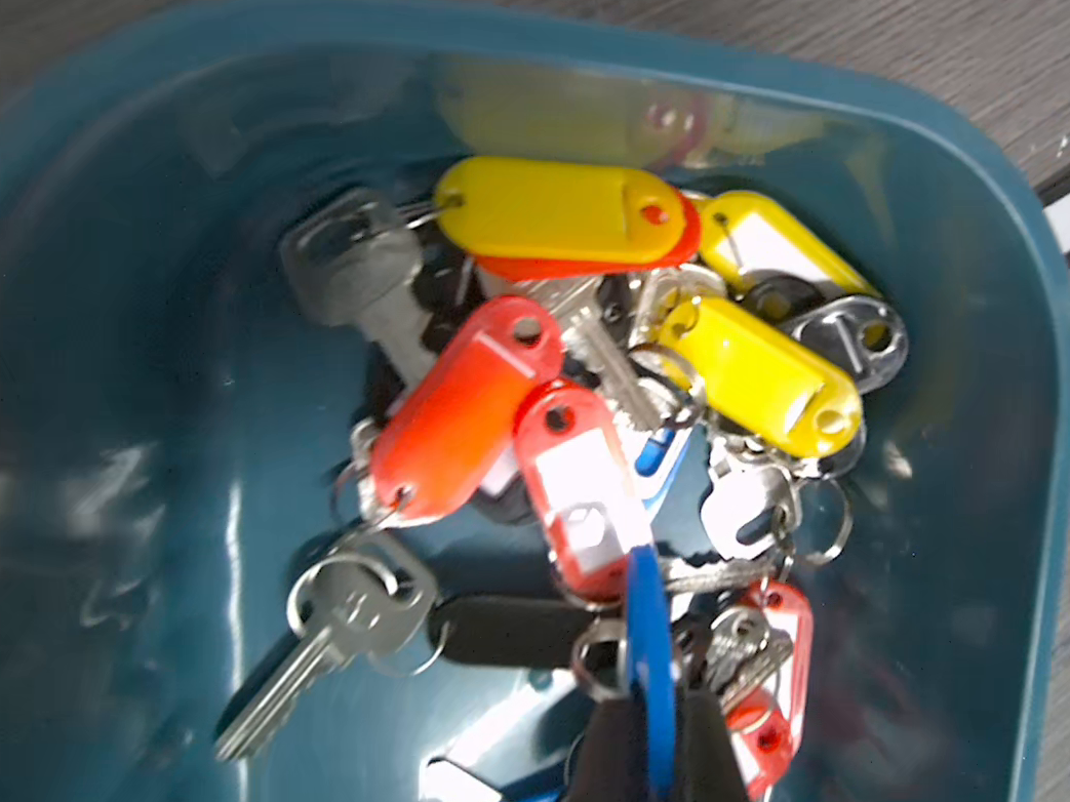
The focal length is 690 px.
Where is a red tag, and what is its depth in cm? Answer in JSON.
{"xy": [443, 440], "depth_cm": 13.4}
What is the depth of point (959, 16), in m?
0.177
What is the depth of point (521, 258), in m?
0.131
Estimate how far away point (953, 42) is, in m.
0.177
